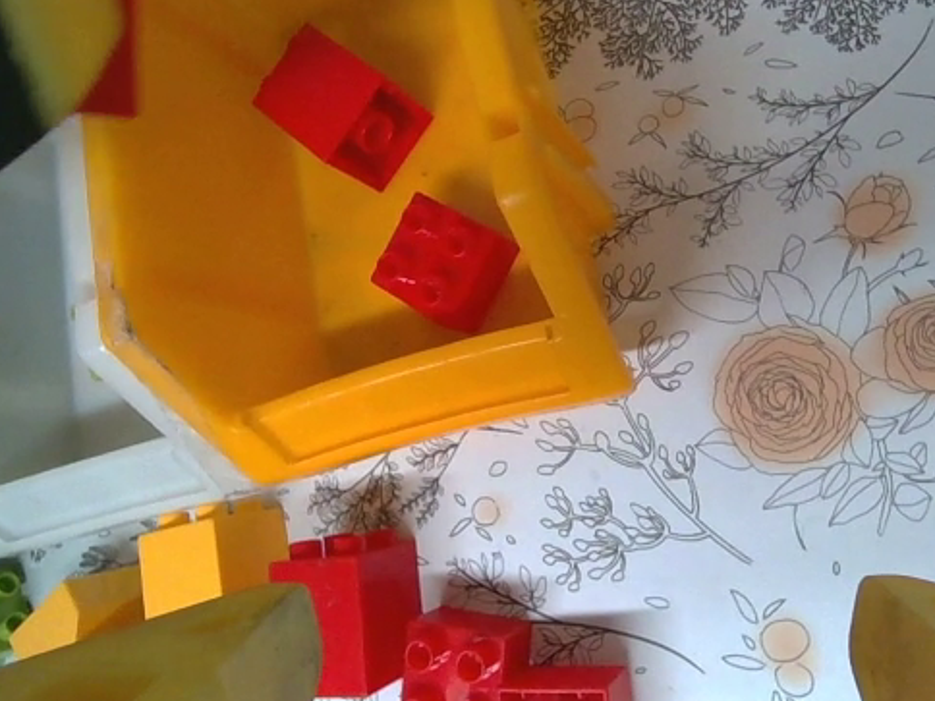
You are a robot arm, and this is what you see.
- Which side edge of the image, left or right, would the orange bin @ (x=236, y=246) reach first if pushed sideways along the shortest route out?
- Left.
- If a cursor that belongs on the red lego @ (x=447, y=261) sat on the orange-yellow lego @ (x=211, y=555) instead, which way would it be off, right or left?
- Left.
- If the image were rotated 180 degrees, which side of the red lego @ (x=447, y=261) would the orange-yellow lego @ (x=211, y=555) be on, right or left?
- Right.
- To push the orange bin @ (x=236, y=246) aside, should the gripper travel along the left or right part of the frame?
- Left.
